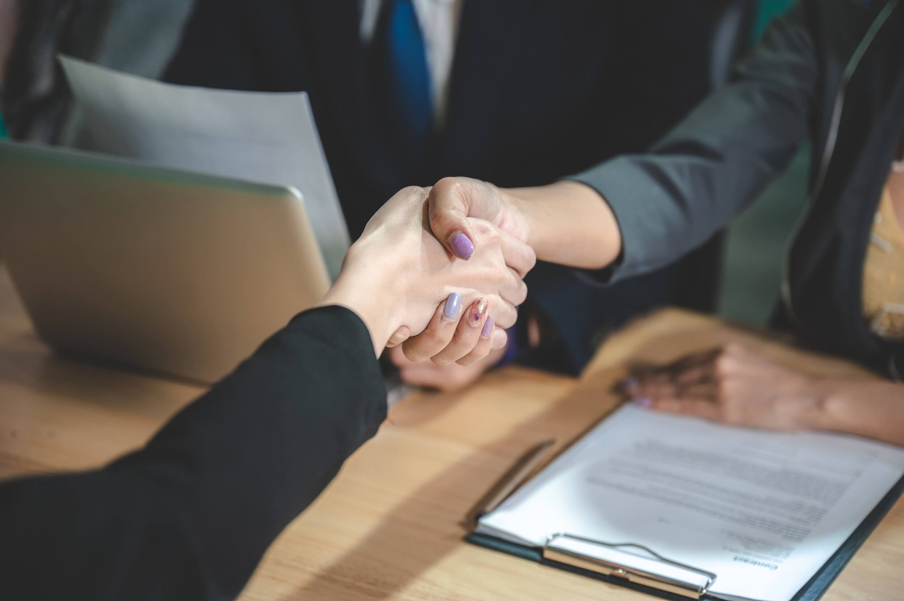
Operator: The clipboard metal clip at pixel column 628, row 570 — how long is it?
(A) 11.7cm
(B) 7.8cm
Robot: A
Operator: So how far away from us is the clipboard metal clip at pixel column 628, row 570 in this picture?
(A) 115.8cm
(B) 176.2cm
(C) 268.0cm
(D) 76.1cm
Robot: D
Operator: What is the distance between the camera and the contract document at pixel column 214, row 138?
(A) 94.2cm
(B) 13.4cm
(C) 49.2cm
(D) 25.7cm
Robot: A
